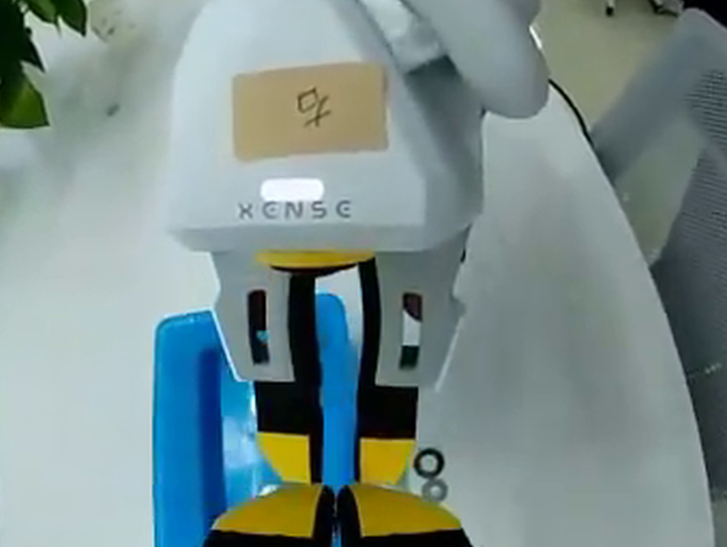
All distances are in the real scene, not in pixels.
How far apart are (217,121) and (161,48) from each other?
0.579 metres

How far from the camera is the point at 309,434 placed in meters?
0.160

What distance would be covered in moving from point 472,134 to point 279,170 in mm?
45

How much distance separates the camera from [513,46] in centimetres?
6.4

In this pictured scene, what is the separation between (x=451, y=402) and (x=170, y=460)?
0.586 feet

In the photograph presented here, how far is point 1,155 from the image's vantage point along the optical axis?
480 millimetres

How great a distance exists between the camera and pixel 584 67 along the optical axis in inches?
55.16

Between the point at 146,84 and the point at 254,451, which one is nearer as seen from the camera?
the point at 254,451

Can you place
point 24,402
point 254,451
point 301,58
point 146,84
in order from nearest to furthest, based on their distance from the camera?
point 301,58
point 254,451
point 24,402
point 146,84

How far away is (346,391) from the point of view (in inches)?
10.45

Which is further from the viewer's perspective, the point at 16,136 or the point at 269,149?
the point at 16,136

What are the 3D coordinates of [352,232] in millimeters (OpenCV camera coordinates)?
(-2, -7, 73)

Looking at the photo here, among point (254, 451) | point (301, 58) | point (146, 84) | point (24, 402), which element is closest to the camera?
point (301, 58)

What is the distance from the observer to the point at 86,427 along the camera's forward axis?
29.4 cm

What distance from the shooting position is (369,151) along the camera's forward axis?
0.224 feet

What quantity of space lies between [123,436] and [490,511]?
0.263 m

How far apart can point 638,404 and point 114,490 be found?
376 millimetres

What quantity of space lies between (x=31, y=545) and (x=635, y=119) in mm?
616

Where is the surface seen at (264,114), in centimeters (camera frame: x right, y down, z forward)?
(-1.5, -2.5, 6.8)

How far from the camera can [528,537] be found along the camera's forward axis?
231 millimetres

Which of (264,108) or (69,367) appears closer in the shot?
(264,108)

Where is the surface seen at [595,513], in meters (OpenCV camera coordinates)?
(0.149, 0.150, 0.231)

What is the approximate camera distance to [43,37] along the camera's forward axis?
64.5 cm
